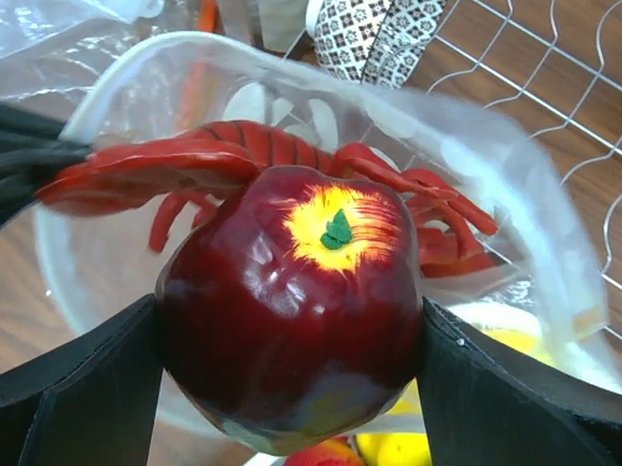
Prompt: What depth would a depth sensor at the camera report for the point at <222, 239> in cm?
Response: 11.1

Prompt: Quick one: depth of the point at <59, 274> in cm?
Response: 18.2

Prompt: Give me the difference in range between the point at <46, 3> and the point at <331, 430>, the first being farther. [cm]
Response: 23.5

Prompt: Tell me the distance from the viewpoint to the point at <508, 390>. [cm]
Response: 8.1

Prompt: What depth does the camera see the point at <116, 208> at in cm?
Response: 16.4

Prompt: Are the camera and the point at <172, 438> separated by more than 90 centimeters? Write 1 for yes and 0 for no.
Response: 0

